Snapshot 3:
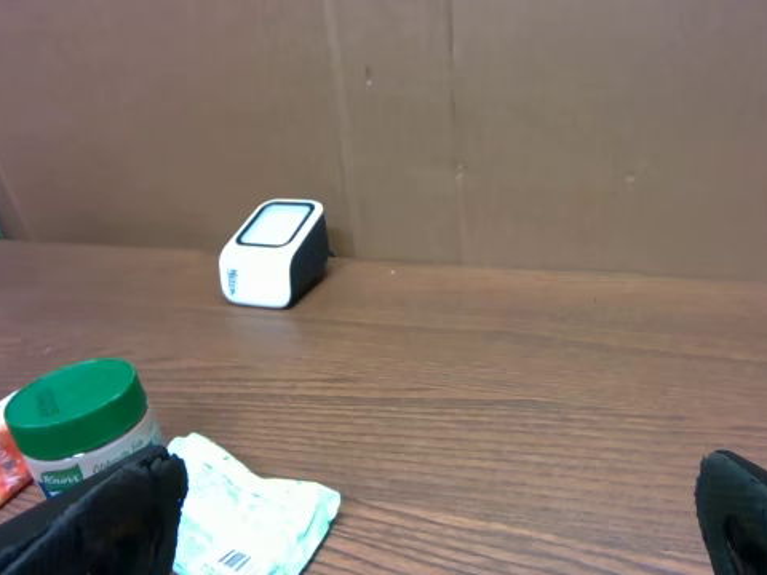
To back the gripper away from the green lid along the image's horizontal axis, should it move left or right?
right
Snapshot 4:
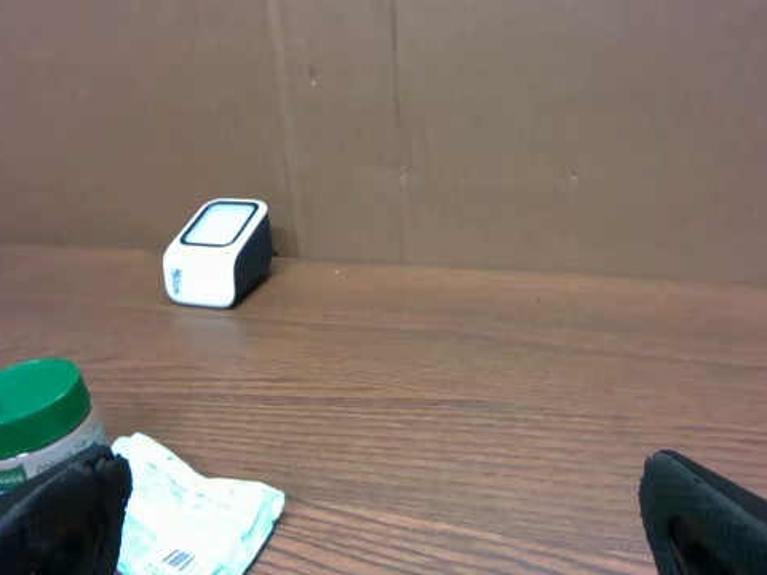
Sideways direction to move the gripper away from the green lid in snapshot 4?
right
